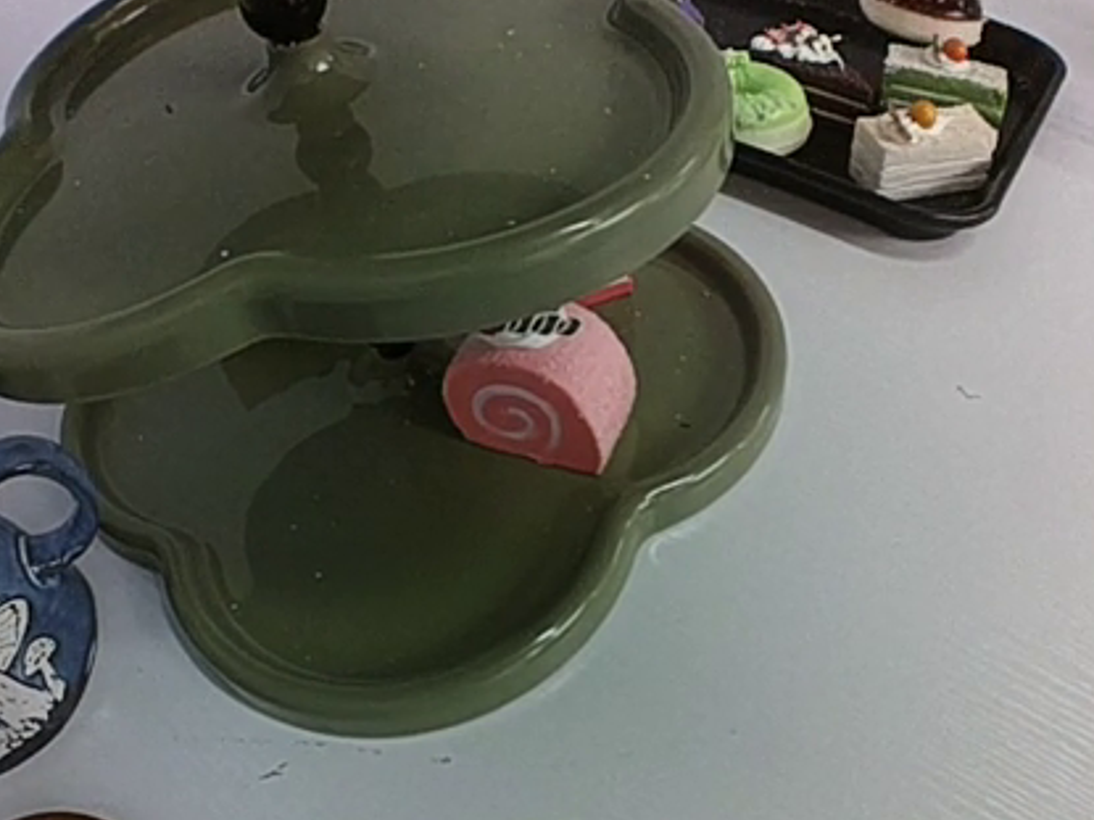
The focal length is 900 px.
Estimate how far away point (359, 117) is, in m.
0.214
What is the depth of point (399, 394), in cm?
32.9
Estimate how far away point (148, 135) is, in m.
0.230
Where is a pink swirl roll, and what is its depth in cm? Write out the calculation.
Position in the image: (539, 388)
Endpoints: (457, 355), (630, 403)
Span in pixels = √((630 - 457)² + (403 - 355)²) = 180 px
Actual span ≈ 5.9 cm
Distance = focal length · actual span / span in pixels = 900 · 5.9 / 180 = 29.5 cm
